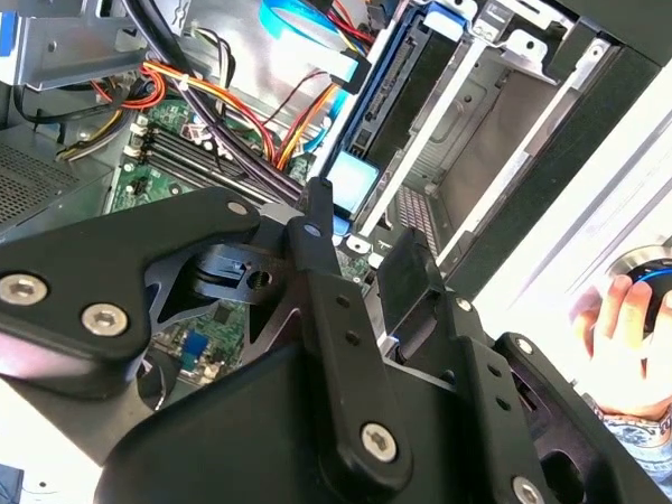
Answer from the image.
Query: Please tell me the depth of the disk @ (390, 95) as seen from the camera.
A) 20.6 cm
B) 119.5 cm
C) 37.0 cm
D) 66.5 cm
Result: A
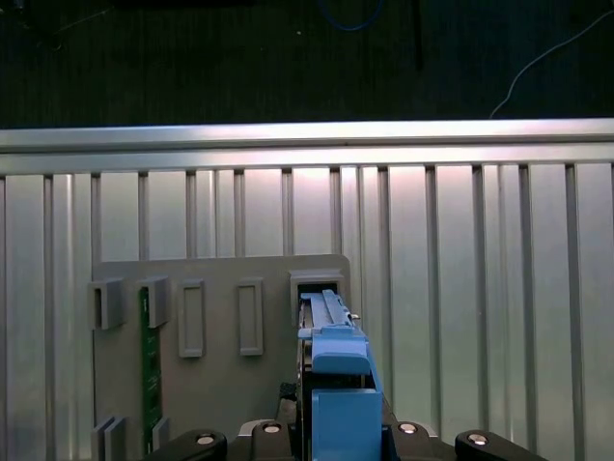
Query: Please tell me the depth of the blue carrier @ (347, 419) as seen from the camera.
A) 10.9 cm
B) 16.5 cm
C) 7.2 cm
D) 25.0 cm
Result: A
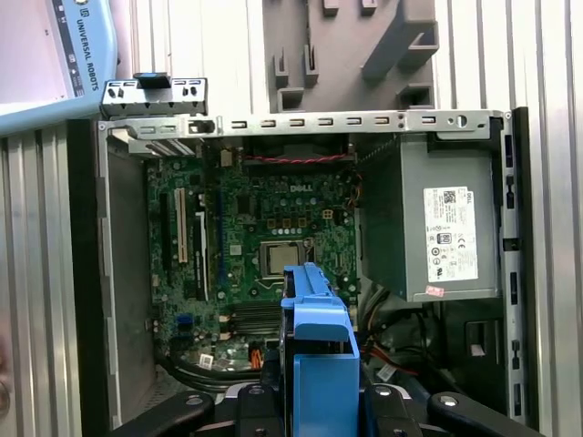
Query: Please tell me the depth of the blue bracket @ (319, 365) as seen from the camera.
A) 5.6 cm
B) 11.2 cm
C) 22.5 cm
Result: B
